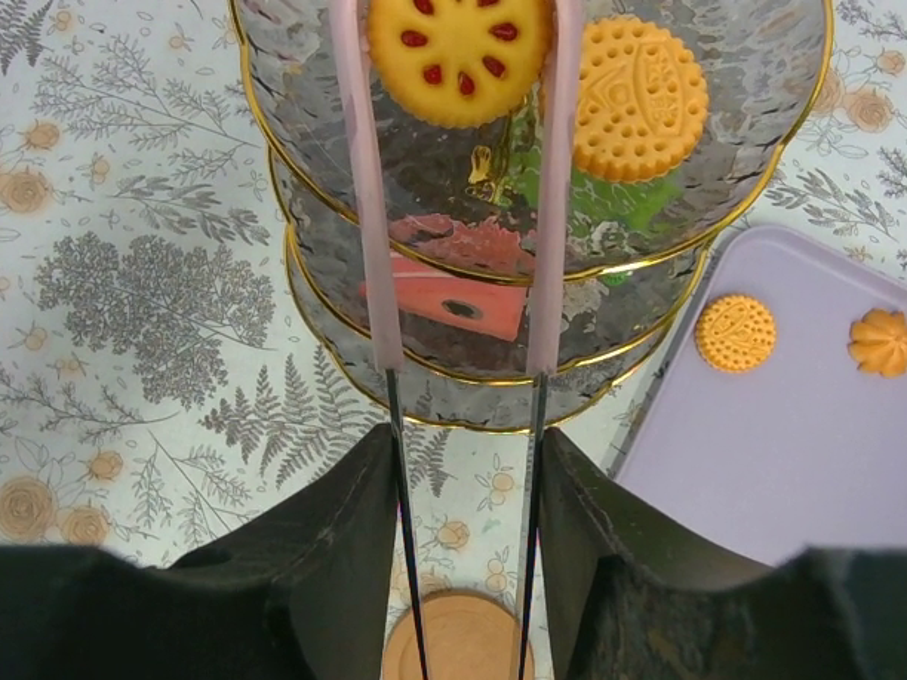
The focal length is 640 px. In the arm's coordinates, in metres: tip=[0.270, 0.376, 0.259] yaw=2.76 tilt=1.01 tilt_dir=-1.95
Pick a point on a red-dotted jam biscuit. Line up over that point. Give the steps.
Red-dotted jam biscuit: at (461, 52)
Going straight down, the gripper lands at: (473, 445)
Gap right in the picture ~ 0.000 m
Gap up in the picture ~ 0.068 m
Picture right, in the arm's axes = (cos(yaw), sin(yaw)) = (cos(2.76), sin(2.76)) = (-0.928, 0.372)
Picture up, in the arm's axes = (-sin(yaw), cos(yaw)) = (-0.372, -0.928)
Move = gap right * picture right + gap up * picture up = 0.000 * (-0.928, 0.372) + 0.068 * (-0.372, -0.928) = (-0.025, -0.063) m
Target = tip + move = (0.270, 0.376) + (-0.025, -0.063) = (0.245, 0.313) m
Distance to move = sqrt((-0.025)**2 + (-0.063)**2) = 0.068 m
Lined up to begin with (within 0.02 m)? 0.068 >= 0.02, so no
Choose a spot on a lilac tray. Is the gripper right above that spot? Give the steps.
Lilac tray: at (845, 473)
Going straight down, the gripper lands at: (473, 445)
Gap right in the picture ~ 0.231 m
Gap up in the picture ~ -0.019 m
Picture right, in the arm's axes = (cos(yaw), sin(yaw)) = (cos(2.76), sin(2.76)) = (-0.928, 0.372)
Picture up, in the arm's axes = (-sin(yaw), cos(yaw)) = (-0.372, -0.928)
Move = gap right * picture right + gap up * picture up = 0.231 * (-0.928, 0.372) + (-0.019) * (-0.372, -0.928) = (-0.207, 0.104) m
Target = tip + move = (0.270, 0.376) + (-0.207, 0.104) = (0.063, 0.480) m
Distance to move = sqrt((-0.207)**2 + 0.104**2) = 0.232 m
Lined up (within 0.02 m)? 0.232 >= 0.02, so no
